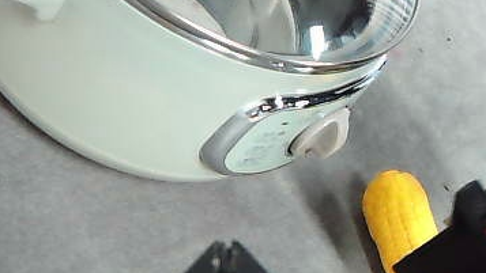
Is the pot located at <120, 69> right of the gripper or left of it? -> Left.
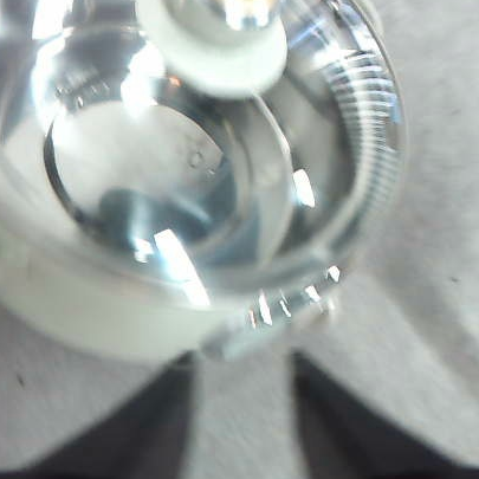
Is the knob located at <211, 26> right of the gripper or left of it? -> Left.
